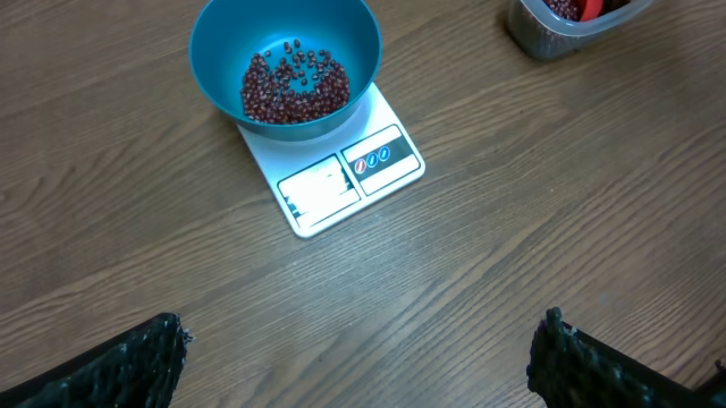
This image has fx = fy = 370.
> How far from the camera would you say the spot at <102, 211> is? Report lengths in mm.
Somewhere near 371 millimeters.
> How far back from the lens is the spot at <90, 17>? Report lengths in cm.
Roughly 44.4 centimeters.
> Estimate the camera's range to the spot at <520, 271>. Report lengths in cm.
37.3 centimeters from the camera.
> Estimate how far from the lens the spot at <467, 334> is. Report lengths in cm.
That's 35.2 centimeters.
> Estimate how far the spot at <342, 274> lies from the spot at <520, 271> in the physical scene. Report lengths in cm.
That's roughly 18.1 centimeters.
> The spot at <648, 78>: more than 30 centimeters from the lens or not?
Yes
